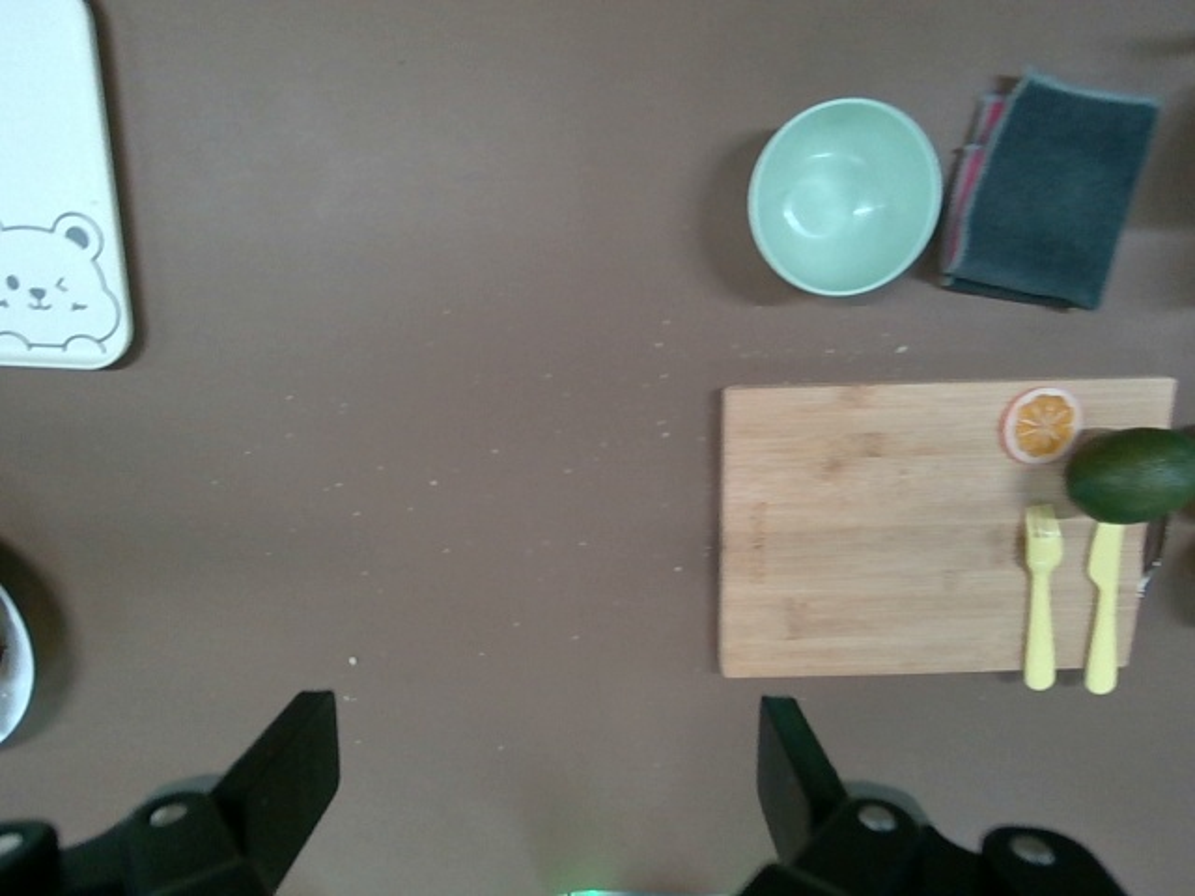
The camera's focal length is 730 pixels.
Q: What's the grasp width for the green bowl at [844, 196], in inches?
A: 4.7 inches
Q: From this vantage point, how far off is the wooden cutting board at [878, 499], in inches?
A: 21.4 inches
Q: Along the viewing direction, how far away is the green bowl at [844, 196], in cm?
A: 49.1 centimeters
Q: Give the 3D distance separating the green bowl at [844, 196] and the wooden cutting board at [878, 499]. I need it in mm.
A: 220 millimeters
